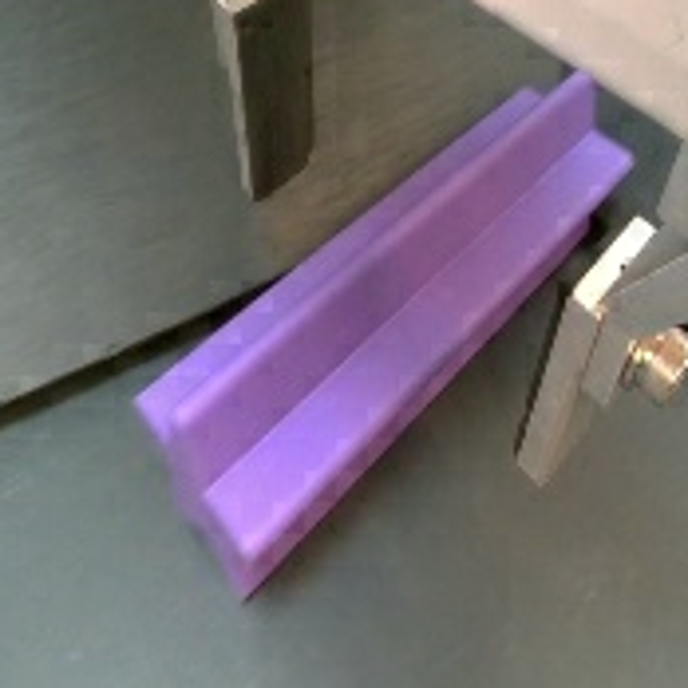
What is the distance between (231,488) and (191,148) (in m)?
0.084

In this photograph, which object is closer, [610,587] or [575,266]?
[610,587]

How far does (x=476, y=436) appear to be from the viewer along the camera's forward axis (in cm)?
17.0

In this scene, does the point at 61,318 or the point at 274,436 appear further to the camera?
the point at 61,318

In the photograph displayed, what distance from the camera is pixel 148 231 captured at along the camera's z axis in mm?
177

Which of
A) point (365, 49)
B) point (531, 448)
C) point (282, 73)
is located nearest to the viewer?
point (531, 448)

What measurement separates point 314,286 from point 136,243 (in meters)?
0.058

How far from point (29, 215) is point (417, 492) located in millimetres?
116

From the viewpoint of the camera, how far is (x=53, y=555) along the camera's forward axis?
0.494ft

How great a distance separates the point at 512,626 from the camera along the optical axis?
14.1cm

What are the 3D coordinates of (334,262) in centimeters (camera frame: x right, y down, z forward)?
(-0.2, -1.5, 16.0)

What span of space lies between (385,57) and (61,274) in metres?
0.109

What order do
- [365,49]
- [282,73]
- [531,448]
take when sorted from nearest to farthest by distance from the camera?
1. [531,448]
2. [282,73]
3. [365,49]

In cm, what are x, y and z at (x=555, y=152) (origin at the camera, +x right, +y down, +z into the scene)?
(6.4, -4.3, 18.8)

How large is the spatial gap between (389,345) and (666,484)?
0.081m

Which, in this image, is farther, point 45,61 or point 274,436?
point 45,61

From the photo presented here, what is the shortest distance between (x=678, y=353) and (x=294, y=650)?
9.2 centimetres

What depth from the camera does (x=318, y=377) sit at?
144 millimetres

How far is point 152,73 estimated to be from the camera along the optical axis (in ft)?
0.576

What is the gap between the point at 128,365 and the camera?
0.183m

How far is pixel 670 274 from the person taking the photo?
0.093 metres

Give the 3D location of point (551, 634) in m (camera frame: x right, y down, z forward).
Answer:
(0.049, 0.051, 0.140)

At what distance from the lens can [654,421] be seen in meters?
0.174
